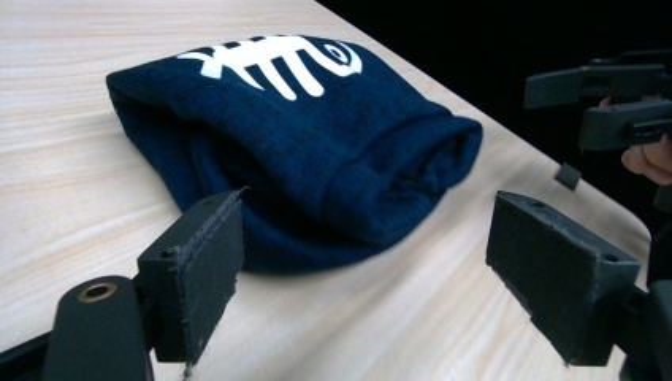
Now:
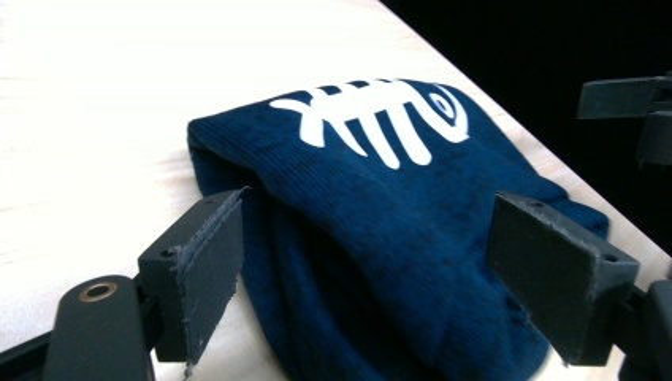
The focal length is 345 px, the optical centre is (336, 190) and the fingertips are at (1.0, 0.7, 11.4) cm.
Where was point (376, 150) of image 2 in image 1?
[275, 87]
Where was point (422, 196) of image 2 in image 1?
[318, 118]
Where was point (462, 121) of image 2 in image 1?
[356, 65]
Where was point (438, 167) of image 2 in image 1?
[330, 96]
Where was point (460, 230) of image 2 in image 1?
[352, 140]
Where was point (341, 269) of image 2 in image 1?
[248, 169]
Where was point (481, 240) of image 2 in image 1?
[370, 145]
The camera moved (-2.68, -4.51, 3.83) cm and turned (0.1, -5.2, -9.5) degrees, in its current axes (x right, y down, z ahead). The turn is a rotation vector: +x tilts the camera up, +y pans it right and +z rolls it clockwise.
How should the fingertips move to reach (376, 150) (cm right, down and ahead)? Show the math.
Same point in image 1: (275, 87)
Lens distortion: small
With the camera's turn undone = (275, 87) rotated by (-0.1, 5.2, 9.5) degrees = (324, 83)
Shift in y = 83 - 150 = -67 px
Pixels from centre = 83 - 190 = -107 px
Depth = (focal length * move down - pixels from centre * move ahead) / shift = (345 * (-4.51) - (-107) * 3.83) / (-67) = (-1555.95 - (-409.81)) / (-67) = -1146.14 / (-67) = 17.1 cm
Right of the camera = (x - centre x) * depth / focal length = (376 - 336) * 17.1 / 345 = 2.0 cm
Down from the camera = (y - centre y) * depth / focal length = (150 - 190) * 17.1 / 345 = -2.0 cm
From the fingertips = (right, down, depth) - fingertips = (2.0, -2.0, 17.1) - (1.0, 0.7, 11.4) = (1.0, -2.7, 5.7) cm
Would the fingertips close on that exact spot? no
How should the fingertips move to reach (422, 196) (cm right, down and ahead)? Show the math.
Same point in image 1: (318, 118)
Lens distortion: small
With the camera's turn undone = (318, 118) rotated by (-0.1, 5.2, 9.5) degrees = (361, 119)
Shift in y = 119 - 196 = -77 px
Pixels from centre = 119 - 190 = -71 px
Depth = (focal length * move down - pixels from centre * move ahead) / shift = (345 * (-4.51) - (-71) * 3.83) / (-77) = (-1555.95 - (-271.93)) / (-77) = -1284.02 / (-77) = 16.7 cm
Right of the camera = (x - centre x) * depth / focal length = (422 - 336) * 16.7 / 345 = 4.2 cm
Down from the camera = (y - centre y) * depth / focal length = (196 - 190) * 16.7 / 345 = 0.3 cm
From the fingertips = (right, down, depth) - fingertips = (4.2, 0.3, 16.7) - (1.0, 0.7, 11.4) = (3.2, -0.4, 5.3) cm
Would the fingertips close on that exact spot? no
